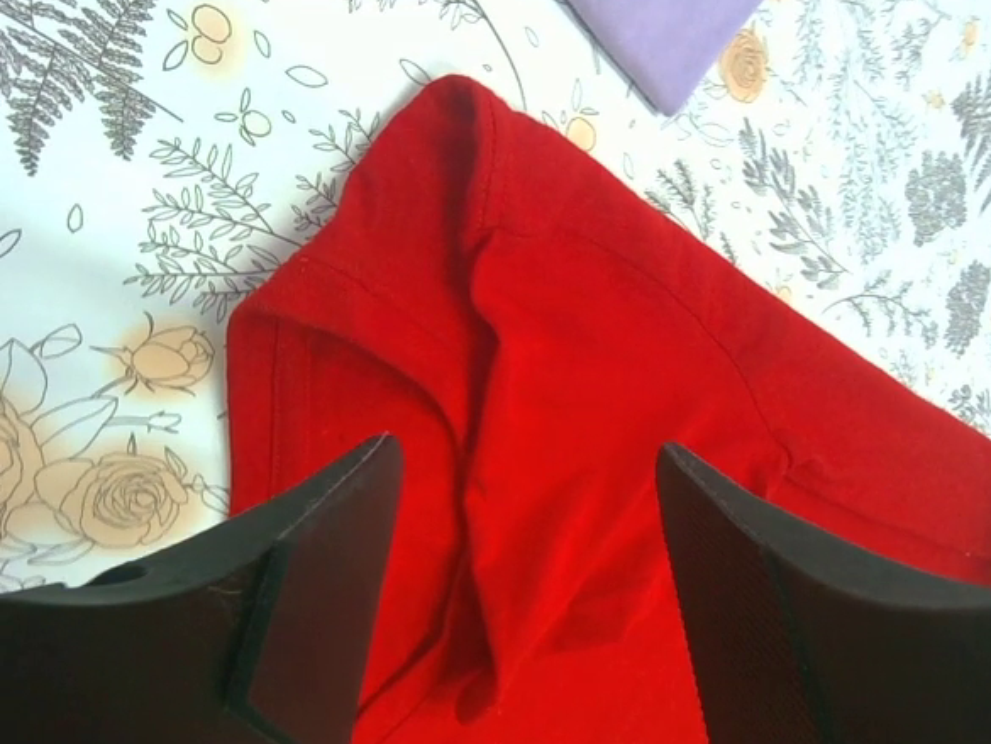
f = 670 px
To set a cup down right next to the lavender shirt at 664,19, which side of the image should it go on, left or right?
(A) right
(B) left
(A)
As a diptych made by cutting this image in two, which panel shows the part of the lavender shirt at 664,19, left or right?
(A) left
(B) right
(B)
